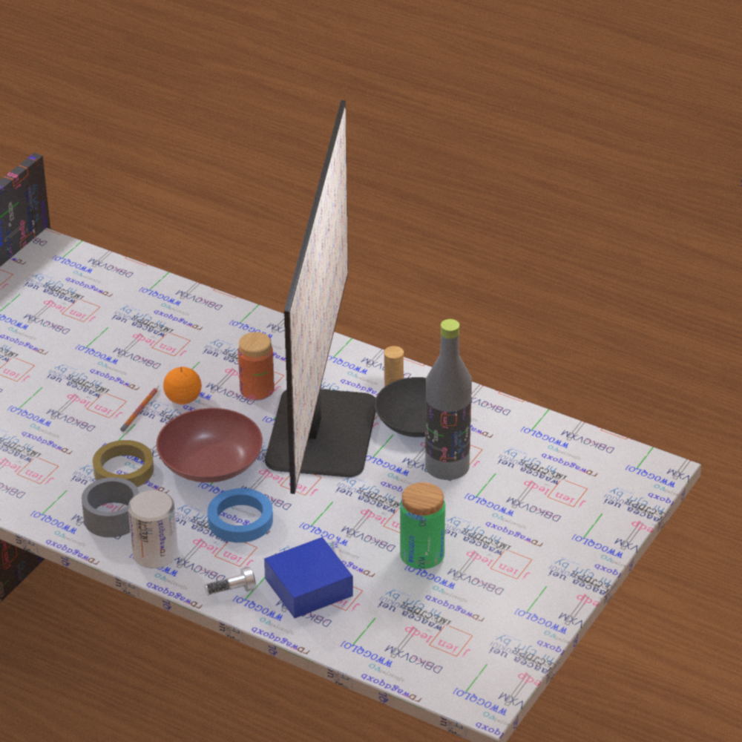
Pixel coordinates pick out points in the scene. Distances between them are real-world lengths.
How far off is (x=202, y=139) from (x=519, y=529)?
2.566 m

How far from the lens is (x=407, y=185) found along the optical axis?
19.984ft

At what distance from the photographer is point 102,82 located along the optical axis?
648.2 cm

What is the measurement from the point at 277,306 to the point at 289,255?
0.207m

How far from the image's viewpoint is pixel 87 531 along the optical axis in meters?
3.948

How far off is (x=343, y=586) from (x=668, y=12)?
336.8 cm

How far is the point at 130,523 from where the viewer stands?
12.613 ft

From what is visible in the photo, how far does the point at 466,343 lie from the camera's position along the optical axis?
5.586 m

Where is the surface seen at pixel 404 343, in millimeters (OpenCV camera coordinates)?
(77, -65, 5587)

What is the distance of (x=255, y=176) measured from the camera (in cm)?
612.6

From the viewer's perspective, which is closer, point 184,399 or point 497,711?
point 497,711

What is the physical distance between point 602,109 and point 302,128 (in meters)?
0.799

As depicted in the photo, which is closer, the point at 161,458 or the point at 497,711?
the point at 497,711

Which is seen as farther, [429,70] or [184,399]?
[429,70]

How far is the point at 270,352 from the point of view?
416.3 cm

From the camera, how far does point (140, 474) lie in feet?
13.196

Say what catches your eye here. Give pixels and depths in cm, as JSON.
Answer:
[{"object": "jar", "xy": [256, 366], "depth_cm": 415.5}]

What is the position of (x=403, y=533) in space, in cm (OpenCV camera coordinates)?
(5.2, 26.1, 384.2)
